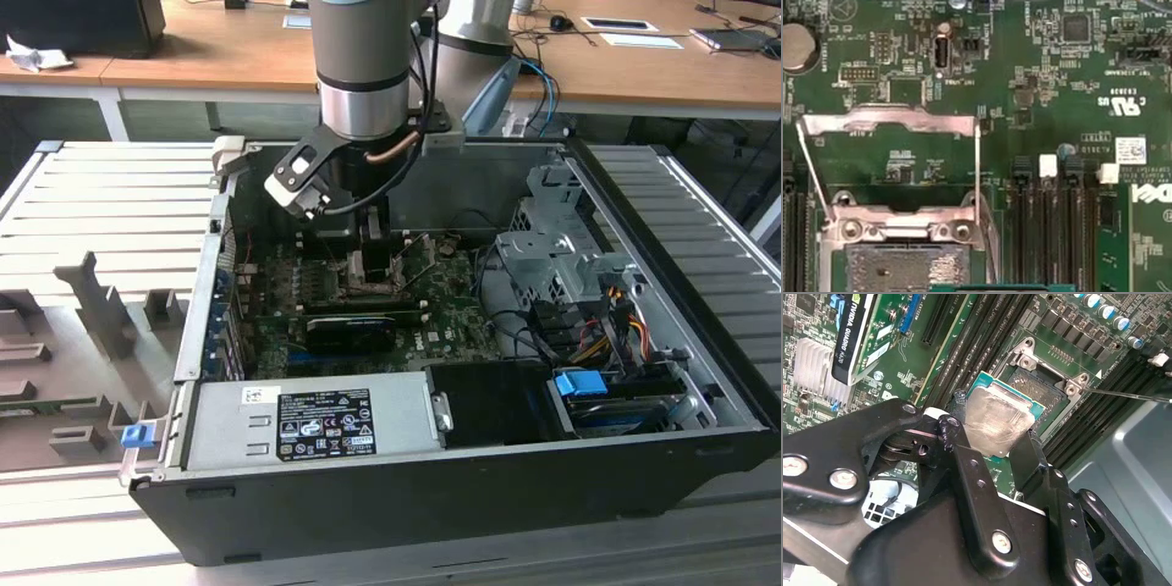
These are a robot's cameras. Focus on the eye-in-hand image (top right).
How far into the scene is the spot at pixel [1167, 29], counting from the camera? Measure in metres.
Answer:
0.228 metres
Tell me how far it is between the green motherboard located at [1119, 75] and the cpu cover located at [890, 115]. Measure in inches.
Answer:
4.0 inches
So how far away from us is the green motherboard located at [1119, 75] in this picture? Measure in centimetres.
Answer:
22.7 centimetres
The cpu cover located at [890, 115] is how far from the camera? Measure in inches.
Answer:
8.9 inches
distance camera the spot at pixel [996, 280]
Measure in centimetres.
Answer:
21.8 centimetres
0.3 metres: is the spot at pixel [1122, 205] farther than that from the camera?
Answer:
no
